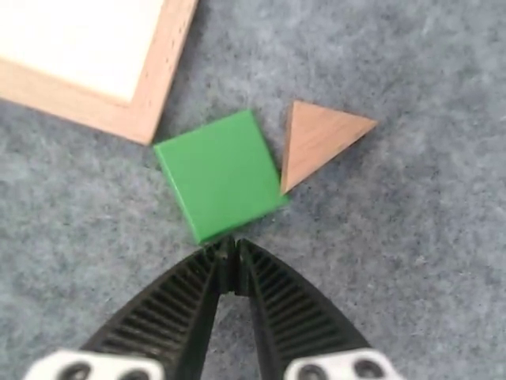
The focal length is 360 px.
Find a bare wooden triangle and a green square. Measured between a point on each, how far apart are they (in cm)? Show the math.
Bare wooden triangle: pixel (316, 138), depth ≈ 12.6 cm
Green square: pixel (220, 175), depth ≈ 11.9 cm
Difference in the image plane ≈ 3.6 cm
Depth difference = 12.6 − 11.9 = 0.7 cm
Total distance = √(difference in the image plane² + depth difference²) = √(3.6² + 0.7²) = 3.7 cm
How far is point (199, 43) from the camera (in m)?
0.125
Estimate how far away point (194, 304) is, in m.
0.096
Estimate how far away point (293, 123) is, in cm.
12.5
